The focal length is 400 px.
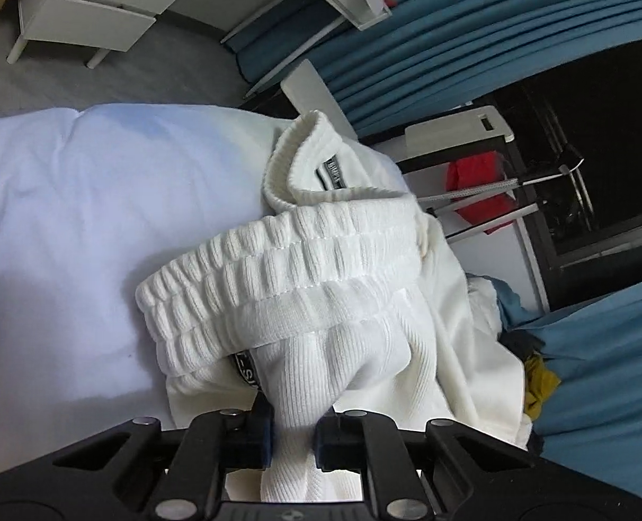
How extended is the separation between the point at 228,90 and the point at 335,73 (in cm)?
51.5

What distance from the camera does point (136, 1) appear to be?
86.9 centimetres

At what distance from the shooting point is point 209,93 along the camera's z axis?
163.2 cm

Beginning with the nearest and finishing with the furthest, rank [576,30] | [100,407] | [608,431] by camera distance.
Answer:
[100,407] < [576,30] < [608,431]

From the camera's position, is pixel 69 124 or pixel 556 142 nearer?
pixel 69 124

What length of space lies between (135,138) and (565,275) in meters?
2.015

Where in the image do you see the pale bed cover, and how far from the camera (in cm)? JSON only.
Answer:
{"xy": [25, 249], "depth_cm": 14.1}

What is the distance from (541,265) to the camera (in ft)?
5.717

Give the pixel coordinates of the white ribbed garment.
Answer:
(316, 313)

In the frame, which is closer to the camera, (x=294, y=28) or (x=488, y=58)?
(x=488, y=58)

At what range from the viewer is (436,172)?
5.426 ft

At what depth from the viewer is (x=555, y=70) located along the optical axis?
152.3cm

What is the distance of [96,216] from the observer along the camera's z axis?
183mm

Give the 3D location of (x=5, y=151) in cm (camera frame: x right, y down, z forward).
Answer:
(-15.6, -6.0, 14.8)

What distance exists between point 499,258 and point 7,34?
6.970 ft

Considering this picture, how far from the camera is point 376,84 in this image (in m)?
1.689

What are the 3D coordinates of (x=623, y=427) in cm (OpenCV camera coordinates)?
(157.4, 78.7, 145.6)

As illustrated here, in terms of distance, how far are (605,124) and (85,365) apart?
2146 millimetres

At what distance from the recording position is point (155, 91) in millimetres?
1335
